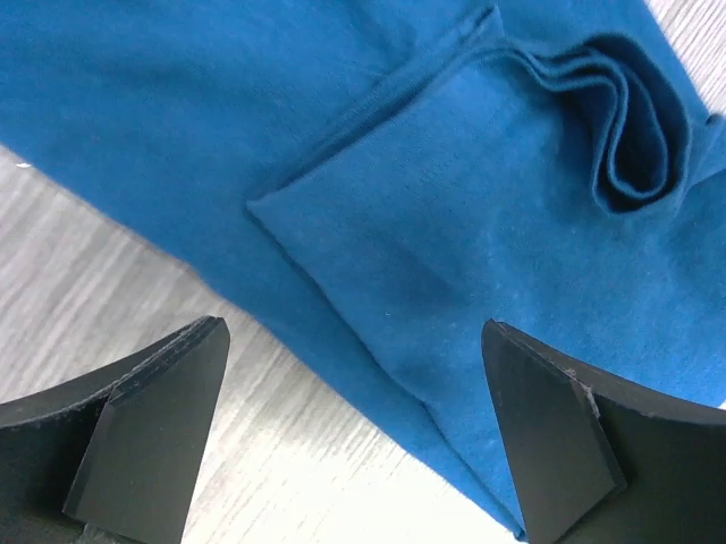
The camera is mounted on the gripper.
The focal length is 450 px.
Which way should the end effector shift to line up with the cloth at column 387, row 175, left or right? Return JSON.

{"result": "right"}

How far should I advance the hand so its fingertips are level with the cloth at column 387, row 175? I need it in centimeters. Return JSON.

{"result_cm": 2.8}

